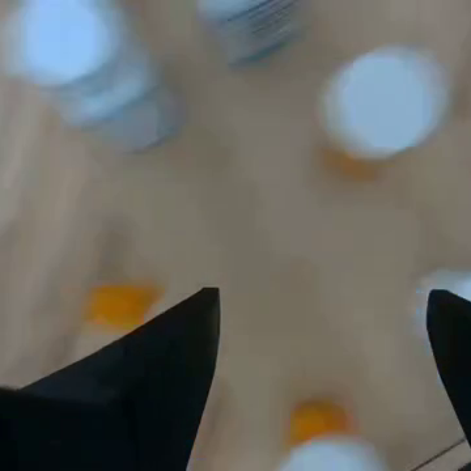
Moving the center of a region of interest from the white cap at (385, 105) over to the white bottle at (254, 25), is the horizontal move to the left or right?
left

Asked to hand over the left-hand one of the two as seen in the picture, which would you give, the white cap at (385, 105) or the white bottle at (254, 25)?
the white bottle

